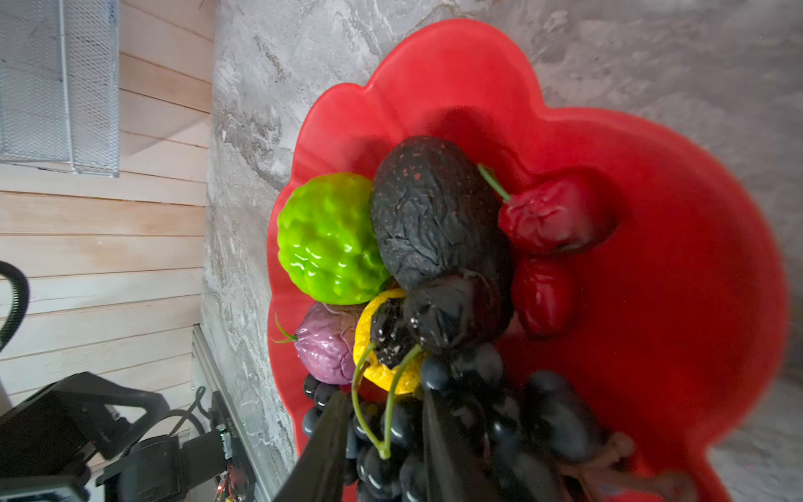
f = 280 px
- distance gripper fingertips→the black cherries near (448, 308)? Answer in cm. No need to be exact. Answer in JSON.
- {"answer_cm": 4}
